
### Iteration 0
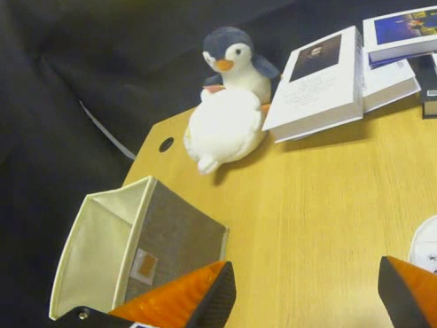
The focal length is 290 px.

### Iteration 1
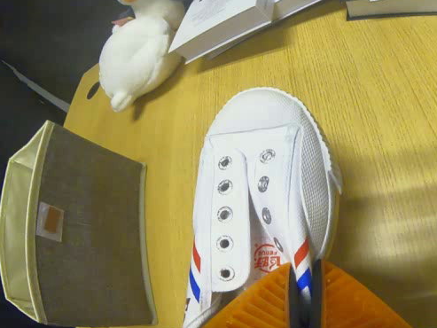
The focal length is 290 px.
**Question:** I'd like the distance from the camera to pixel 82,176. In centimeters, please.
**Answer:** 34.4 cm

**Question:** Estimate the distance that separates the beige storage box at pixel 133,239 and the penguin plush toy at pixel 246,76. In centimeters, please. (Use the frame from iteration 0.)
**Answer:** 42.6 cm

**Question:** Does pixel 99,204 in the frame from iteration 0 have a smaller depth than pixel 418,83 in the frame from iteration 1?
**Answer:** nope

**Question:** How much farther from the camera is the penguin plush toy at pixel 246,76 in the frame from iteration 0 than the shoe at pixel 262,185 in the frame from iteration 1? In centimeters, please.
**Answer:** 42.6 cm

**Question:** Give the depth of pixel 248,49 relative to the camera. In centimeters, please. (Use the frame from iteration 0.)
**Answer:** 53.9 cm

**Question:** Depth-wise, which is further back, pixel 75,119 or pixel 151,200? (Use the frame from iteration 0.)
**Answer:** pixel 75,119

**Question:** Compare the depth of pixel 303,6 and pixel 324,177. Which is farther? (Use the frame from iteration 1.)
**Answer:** pixel 303,6

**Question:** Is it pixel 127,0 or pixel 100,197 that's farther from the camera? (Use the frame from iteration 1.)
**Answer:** pixel 127,0

